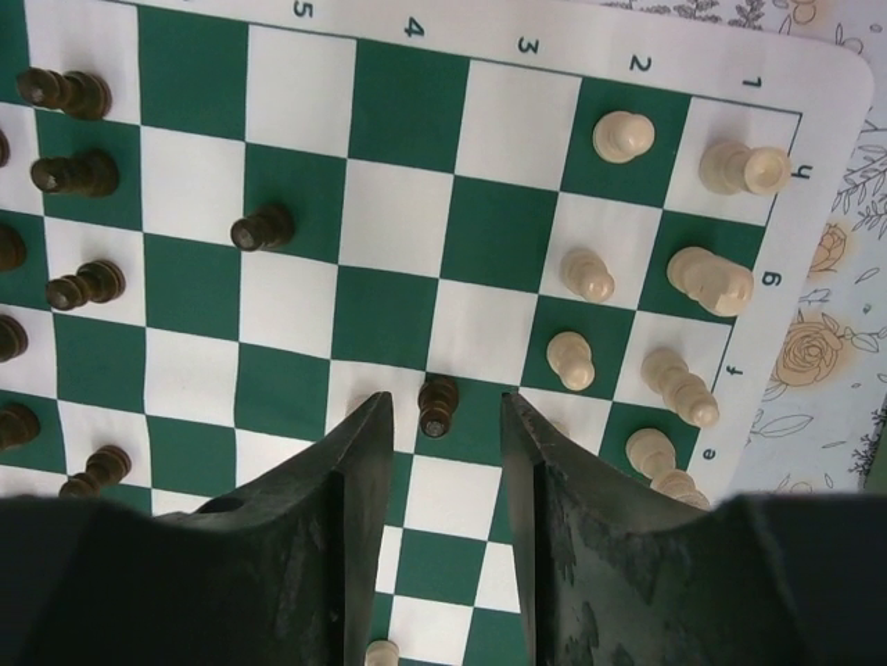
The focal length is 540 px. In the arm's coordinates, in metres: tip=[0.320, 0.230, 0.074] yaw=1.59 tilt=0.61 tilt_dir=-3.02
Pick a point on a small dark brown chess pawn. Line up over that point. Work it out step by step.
Small dark brown chess pawn: at (440, 403)
Spot straight below the gripper: (455, 347)
Error right in the picture ≈ -0.005 m
Error up in the picture ≈ -0.016 m
Picture right, in the arm's axes = (cos(yaw), sin(yaw)) = (cos(1.59), sin(1.59)) = (-0.019, 1.000)
Picture up, in the arm's axes = (-sin(yaw), cos(yaw)) = (-1.000, -0.019)
Move = error right · picture right + error up · picture up = -0.005 · (-0.019, 1.000) + (-0.016) · (-1.000, -0.019) = (0.016, -0.005) m
Goal = tip + move = (0.320, 0.230) + (0.016, -0.005) = (0.336, 0.225) m
Distance to move = √(0.016² + (-0.005)²) = 0.017 m
Lined up before the move (within 0.02 m)? 0.017 < 0.02, so yes
